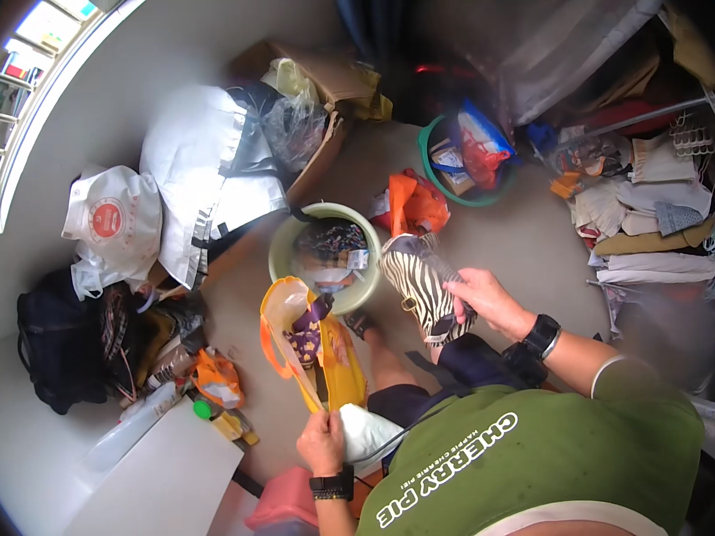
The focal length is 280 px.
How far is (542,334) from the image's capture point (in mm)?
292

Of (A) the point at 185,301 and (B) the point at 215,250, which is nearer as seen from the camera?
(B) the point at 215,250

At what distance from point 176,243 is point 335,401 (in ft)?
1.774

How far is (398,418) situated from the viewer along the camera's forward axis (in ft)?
1.679

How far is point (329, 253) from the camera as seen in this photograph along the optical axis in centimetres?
93.7

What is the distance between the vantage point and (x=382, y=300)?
1000mm

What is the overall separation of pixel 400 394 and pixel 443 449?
46.2cm

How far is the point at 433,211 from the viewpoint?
98.7 centimetres

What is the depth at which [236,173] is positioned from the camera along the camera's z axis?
0.559m

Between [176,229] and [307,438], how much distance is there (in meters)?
0.565

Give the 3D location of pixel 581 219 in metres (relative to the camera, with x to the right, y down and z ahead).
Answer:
(0.934, -0.215, 0.852)

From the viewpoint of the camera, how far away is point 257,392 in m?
1.167

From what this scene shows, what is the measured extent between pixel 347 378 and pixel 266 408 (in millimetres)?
849

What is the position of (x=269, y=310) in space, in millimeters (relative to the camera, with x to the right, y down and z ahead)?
(-198, 95, 596)

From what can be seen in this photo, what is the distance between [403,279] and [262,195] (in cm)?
35.4

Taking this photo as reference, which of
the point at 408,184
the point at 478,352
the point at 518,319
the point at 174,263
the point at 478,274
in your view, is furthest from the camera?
the point at 408,184

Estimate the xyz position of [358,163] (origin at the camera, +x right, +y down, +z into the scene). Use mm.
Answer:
(3, -413, 1036)

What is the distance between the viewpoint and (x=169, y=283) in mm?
674

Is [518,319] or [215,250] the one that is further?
[215,250]

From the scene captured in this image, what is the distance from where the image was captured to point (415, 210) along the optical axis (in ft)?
3.304

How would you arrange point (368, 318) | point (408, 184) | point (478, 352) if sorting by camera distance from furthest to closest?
point (368, 318), point (408, 184), point (478, 352)

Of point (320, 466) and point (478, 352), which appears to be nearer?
point (320, 466)

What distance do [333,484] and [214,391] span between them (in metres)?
0.953
